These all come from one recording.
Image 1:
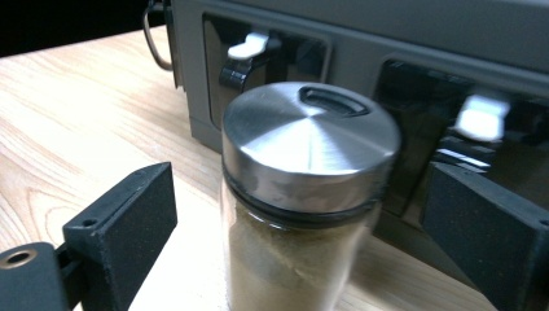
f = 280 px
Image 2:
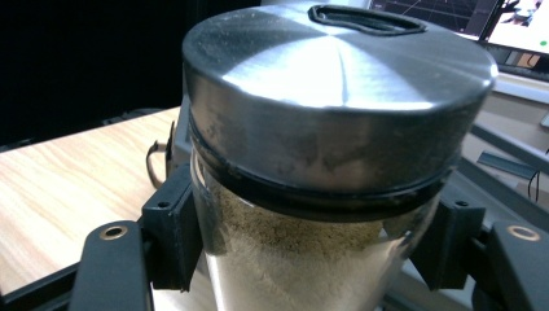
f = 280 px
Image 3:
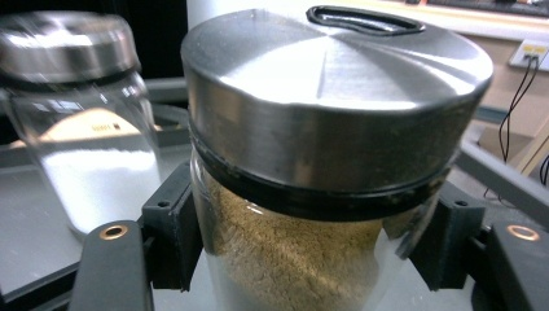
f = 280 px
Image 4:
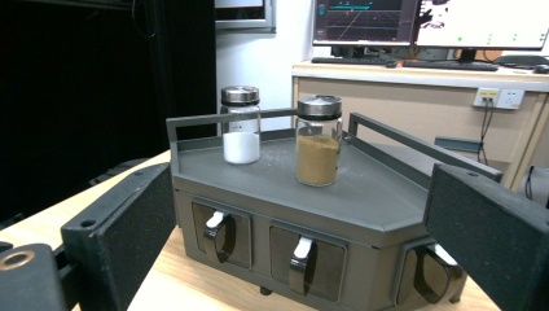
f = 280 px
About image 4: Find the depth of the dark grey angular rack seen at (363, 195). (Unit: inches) That's 13.9 inches.
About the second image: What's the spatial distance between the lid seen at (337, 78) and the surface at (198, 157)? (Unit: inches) I'd say 1.4 inches.
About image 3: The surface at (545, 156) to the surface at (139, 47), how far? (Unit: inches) Around 73.6 inches.
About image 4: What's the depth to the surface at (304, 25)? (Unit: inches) Depth: 71.8 inches.
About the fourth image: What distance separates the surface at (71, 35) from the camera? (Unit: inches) That's 46.7 inches.
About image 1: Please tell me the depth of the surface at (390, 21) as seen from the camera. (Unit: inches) Around 4.9 inches.
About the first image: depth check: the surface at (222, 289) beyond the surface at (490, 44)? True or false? True
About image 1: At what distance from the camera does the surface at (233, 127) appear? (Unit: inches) Looks like 3.2 inches.
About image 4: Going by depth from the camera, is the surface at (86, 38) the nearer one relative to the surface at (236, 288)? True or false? False
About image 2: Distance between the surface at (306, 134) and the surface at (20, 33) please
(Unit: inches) ~50.2 inches
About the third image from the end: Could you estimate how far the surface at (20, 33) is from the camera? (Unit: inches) 36.2 inches from the camera.
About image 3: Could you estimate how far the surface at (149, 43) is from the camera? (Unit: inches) Approximately 52.7 inches.
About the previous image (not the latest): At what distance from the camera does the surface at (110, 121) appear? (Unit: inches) The depth is 5.8 inches.
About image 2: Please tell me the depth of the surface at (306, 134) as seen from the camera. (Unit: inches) 1.9 inches or so.
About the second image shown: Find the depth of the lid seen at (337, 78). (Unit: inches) Roughly 2.0 inches from the viewpoint.
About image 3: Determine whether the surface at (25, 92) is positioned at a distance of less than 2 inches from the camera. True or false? False
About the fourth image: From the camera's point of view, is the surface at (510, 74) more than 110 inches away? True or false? False
